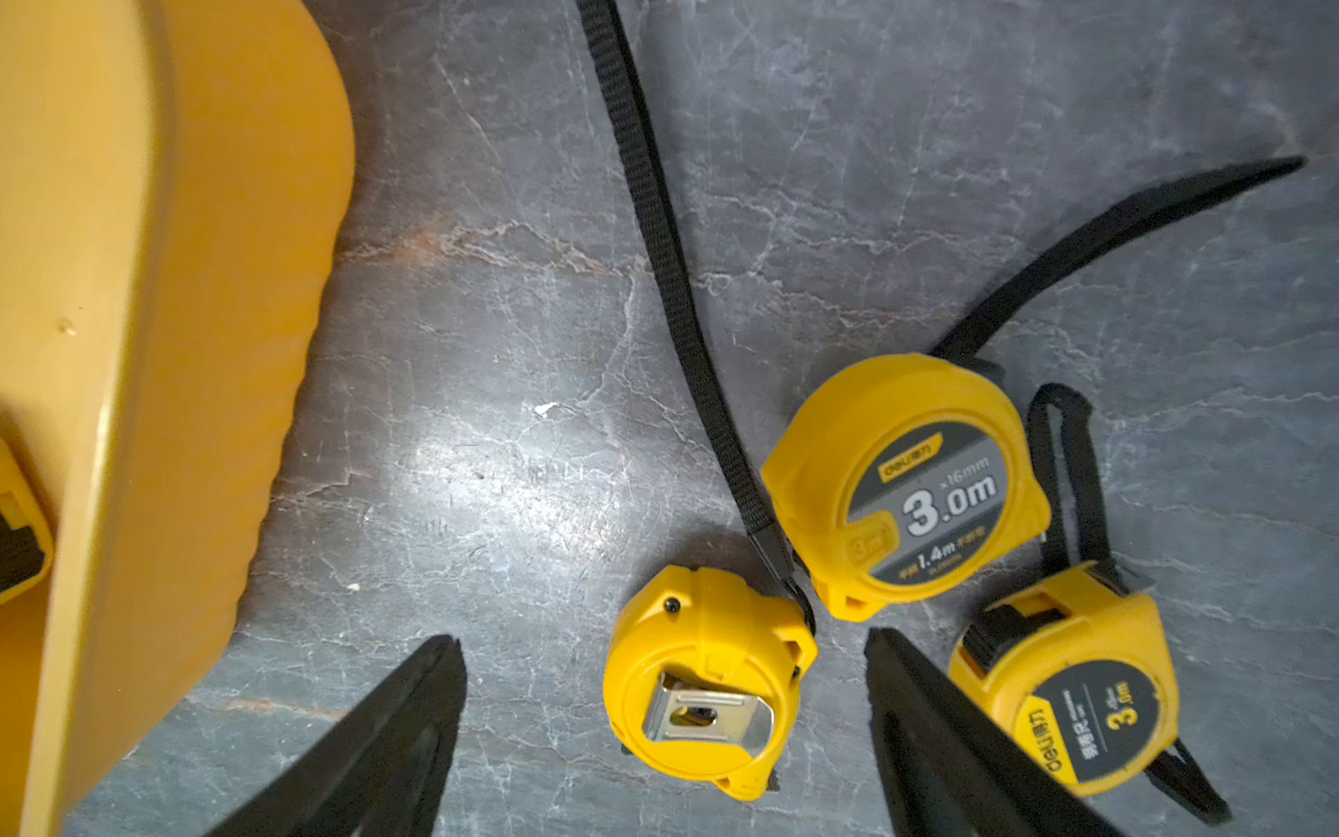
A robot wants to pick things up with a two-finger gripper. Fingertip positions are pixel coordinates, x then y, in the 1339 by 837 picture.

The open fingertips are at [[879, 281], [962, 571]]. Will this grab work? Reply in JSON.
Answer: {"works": true}

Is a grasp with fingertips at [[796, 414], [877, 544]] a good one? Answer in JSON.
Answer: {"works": false, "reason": "too_narrow"}

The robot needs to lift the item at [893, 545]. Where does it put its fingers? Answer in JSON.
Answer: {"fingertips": [[744, 530], [1021, 384]]}

